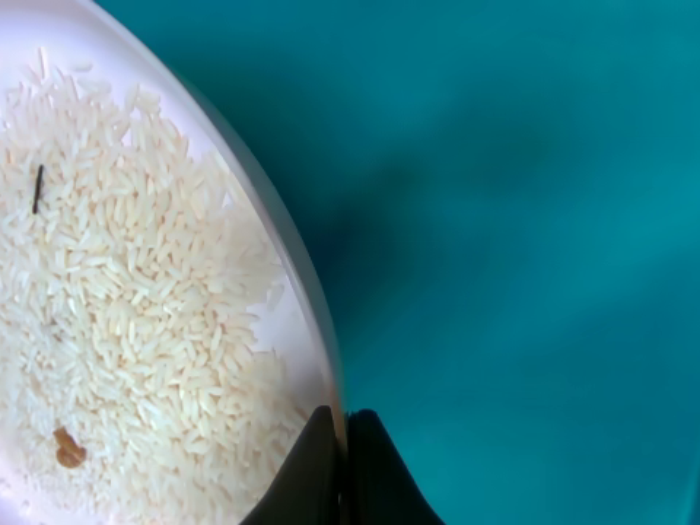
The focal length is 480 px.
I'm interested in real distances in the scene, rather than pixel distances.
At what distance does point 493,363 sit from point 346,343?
5.5 centimetres

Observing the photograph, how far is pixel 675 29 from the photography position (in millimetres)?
138

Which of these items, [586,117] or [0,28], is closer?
[0,28]

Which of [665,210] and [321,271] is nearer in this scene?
[665,210]

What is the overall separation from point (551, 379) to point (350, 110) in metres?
0.118

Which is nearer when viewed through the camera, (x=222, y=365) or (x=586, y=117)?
(x=222, y=365)

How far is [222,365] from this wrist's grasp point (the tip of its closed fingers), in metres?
0.033

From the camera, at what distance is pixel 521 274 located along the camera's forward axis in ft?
0.531

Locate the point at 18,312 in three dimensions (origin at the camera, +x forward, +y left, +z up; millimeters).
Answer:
(124, 88, -13)

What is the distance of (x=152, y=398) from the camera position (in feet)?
0.388

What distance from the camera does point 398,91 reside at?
0.162m

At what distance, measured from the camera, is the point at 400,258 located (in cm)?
17.3

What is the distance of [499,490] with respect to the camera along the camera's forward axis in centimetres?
17.8

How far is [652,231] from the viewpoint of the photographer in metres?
0.148

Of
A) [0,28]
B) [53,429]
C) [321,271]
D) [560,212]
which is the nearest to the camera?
[0,28]

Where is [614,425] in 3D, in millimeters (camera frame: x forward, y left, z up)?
(162, -91, -56)

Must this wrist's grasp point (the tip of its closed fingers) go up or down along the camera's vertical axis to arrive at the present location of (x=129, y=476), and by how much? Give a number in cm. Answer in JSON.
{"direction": "down", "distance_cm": 2.3}

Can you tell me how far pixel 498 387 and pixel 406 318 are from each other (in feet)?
0.134

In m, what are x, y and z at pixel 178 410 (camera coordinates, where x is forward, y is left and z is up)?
(0.117, 0.042, -0.037)

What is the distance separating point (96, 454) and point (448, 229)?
5.01 inches

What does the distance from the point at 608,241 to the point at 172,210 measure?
132 millimetres

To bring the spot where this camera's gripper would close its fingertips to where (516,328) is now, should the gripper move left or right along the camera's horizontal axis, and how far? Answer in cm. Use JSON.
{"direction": "right", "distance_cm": 6.0}

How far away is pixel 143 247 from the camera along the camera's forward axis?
0.111 meters

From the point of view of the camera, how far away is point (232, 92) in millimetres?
179

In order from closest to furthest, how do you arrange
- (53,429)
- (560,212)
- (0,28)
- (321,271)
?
(0,28)
(53,429)
(560,212)
(321,271)

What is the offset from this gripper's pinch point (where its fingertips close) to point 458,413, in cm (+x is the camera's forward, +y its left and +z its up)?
(8.2, -4.2, -2.2)

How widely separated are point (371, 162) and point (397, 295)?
49mm
